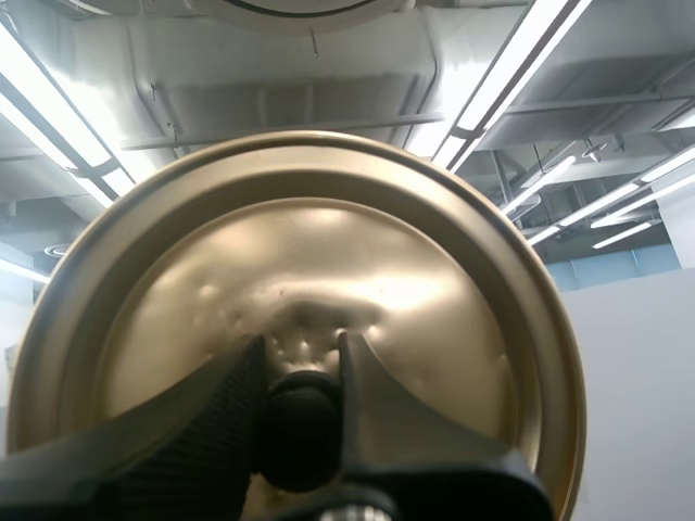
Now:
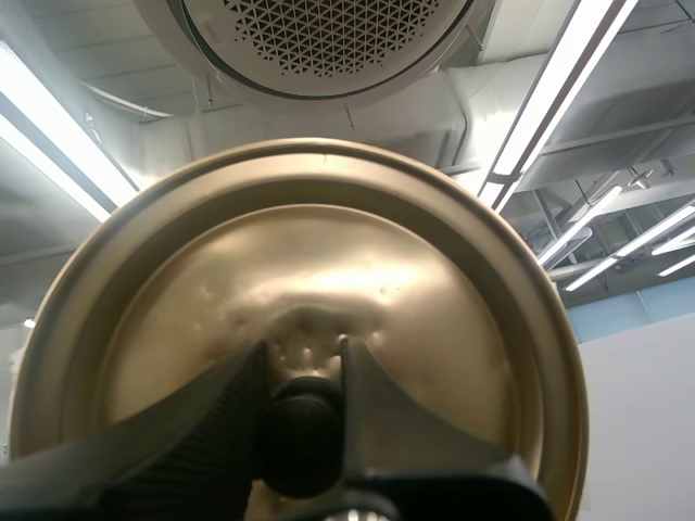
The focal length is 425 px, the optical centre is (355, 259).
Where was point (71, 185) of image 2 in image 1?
out of view
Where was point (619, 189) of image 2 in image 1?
[573, 159]
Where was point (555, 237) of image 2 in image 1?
[506, 200]
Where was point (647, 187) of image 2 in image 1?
[599, 160]
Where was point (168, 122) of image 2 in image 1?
[106, 22]
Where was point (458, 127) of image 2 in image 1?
[428, 73]
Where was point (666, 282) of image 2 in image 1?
[598, 254]
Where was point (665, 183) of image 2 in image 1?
[614, 159]
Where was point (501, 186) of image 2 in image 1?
[462, 141]
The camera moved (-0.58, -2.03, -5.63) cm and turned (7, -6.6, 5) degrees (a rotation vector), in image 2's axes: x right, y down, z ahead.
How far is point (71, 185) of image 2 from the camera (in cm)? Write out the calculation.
In image 1: out of view, so can't triangulate
Estimated depth ≈ 154.1 cm
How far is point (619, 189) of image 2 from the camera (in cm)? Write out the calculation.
In image 1: (573, 159)
Lens distortion: small
Corrected for the turn = (573, 159) rotated by (-7, 6.6, -5) degrees = (625, 186)
Parallax in x = 625 - 619 = 6 px, too small to triangulate
Estimated depth ≈ 344.9 cm
